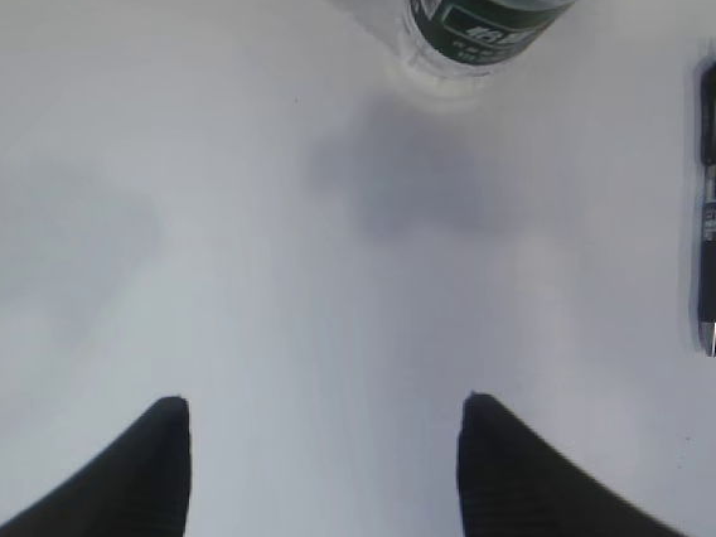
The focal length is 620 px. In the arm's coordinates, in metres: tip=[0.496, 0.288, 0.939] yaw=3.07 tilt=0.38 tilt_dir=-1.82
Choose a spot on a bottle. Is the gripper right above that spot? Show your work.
Bottle: pixel (459, 39)
Spot straight below the gripper: (295, 350)
Error right in the image ≈ 0.058 m
Error up in the image ≈ 0.119 m
Image right, in the arm's axes = (cos(yaw), sin(yaw)) = (cos(3.07), sin(3.07)) = (-0.997, 0.072)
Image up, in the arm's axes = (-sin(yaw), cos(yaw)) = (-0.072, -0.997)
Move = error right × image right + error up × image up = 0.058 × (-0.997, 0.072) + 0.119 × (-0.072, -0.997) = (-0.066, -0.114) m
Target = tip + move = (0.496, 0.288) + (-0.066, -0.114) = (0.430, 0.174) m
Length of the move = √((-0.066)² + (-0.114)²) = 0.132 m
Lined up (within 0.02 m)? 0.132 ≥ 0.02, so no
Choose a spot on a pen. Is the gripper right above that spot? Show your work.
Pen: pixel (709, 80)
Spot straight below the gripper: (295, 350)
Error right in the image ≈ 0.185 m
Error up in the image ≈ 0.122 m
Image right, in the arm's axes = (cos(yaw), sin(yaw)) = (cos(3.07), sin(3.07)) = (-0.997, 0.072)
Image up, in the arm's axes = (-sin(yaw), cos(yaw)) = (-0.072, -0.997)
Move = error right × image right + error up × image up = 0.185 × (-0.997, 0.072) + 0.122 × (-0.072, -0.997) = (-0.193, -0.108) m
Target = tip + move = (0.496, 0.288) + (-0.193, -0.108) = (0.303, 0.180) m
Length of the move = √((-0.193)² + (-0.108)²) = 0.221 m
Lined up (within 0.02 m)? 0.221 ≥ 0.02, so no
